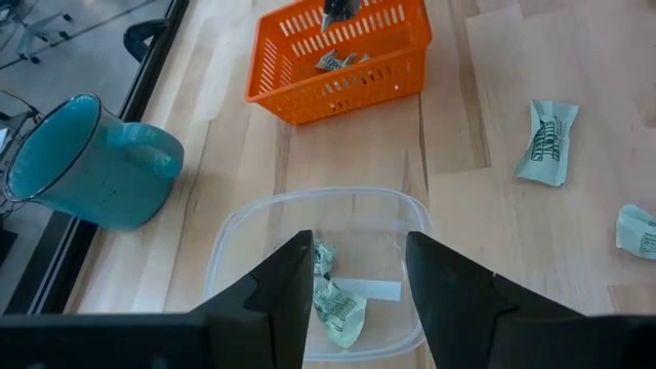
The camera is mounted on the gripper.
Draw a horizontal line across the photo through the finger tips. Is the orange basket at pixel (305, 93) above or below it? The orange basket at pixel (305, 93) appears above the finger tips in the photo.
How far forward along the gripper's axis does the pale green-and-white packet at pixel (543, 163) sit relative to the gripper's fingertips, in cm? 10.5 cm or so.
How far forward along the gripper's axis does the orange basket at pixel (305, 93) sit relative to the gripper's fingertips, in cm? 17.7 cm or so.
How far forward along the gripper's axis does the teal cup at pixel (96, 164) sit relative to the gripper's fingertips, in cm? 16.9 cm or so.
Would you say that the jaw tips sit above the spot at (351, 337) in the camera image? Yes.
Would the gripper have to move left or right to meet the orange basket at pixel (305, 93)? Left.
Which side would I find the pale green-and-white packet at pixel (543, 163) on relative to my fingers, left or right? Should be right.
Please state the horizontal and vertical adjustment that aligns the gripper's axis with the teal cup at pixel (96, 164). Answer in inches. Move 8.2 in to the left and 0.8 in down.
